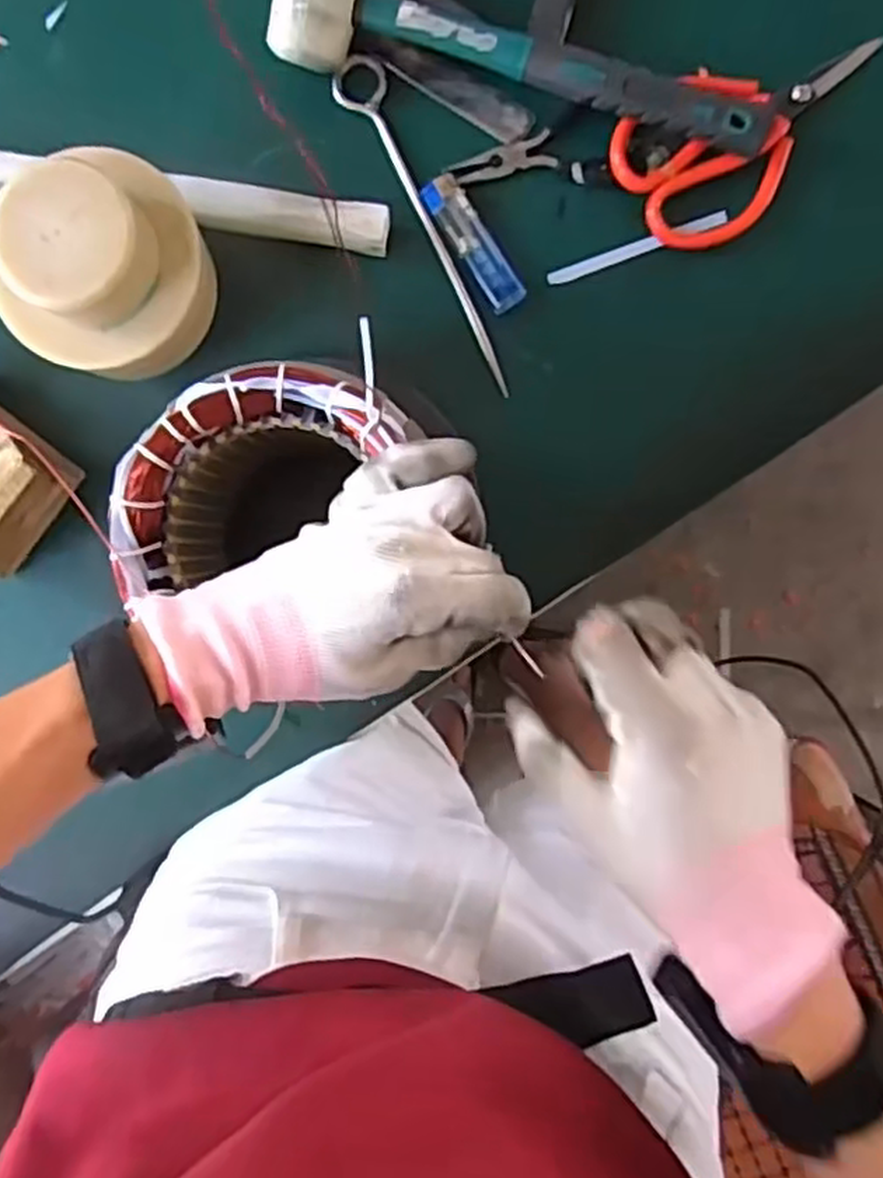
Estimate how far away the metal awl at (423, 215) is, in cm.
51.1
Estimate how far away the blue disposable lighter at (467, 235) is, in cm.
50.9
